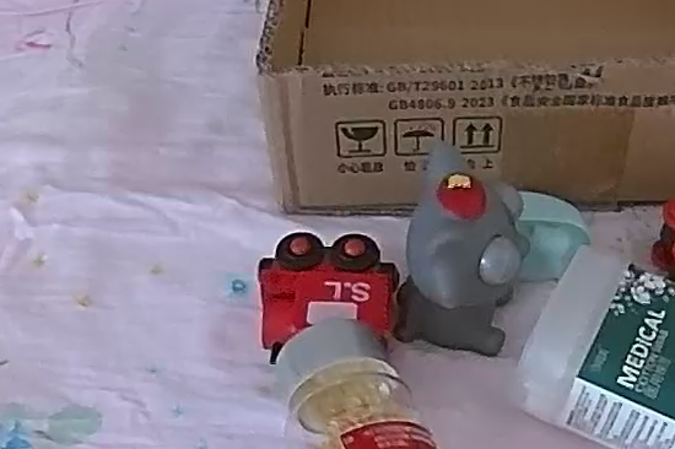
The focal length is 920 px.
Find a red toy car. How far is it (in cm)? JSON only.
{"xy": [312, 279], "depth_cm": 34.1}
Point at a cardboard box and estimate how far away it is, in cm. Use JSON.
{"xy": [592, 30], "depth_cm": 47.9}
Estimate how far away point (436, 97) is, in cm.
35.7
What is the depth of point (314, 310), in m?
0.333
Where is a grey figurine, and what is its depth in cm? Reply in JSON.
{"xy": [462, 245], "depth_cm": 30.5}
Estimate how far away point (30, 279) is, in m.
0.379
